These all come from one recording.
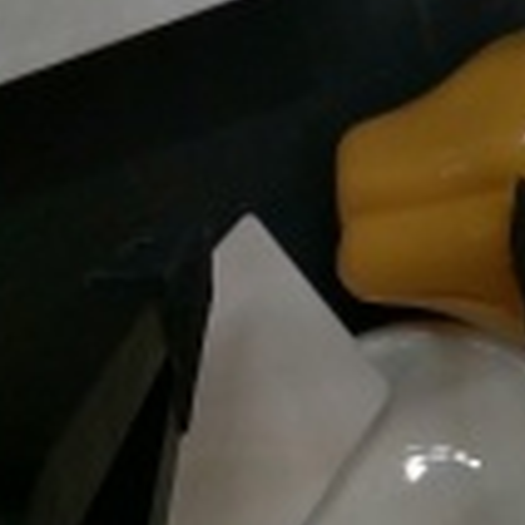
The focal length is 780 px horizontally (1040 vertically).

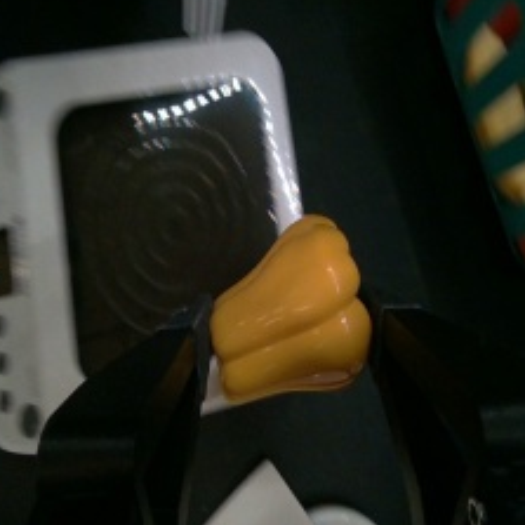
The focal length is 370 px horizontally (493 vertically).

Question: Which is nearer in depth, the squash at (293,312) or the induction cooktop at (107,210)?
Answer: the squash

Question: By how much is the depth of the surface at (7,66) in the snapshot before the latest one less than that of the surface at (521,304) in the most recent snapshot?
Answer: 0.092 m

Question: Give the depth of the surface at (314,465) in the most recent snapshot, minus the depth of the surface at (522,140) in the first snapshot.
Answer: 0.073 m

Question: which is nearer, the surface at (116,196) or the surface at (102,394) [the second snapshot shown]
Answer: the surface at (102,394)

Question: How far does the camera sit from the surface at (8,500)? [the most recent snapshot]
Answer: 0.189 m

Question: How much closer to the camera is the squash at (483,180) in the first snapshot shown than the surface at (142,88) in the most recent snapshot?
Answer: 0.051 m

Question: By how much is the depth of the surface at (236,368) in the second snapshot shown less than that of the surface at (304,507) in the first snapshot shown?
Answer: 0.051 m

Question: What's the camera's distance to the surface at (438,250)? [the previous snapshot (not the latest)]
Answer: 0.151 m

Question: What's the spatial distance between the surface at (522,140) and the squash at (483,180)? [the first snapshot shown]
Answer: 0.009 m

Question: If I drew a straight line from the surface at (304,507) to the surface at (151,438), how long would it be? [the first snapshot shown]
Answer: 0.058 m

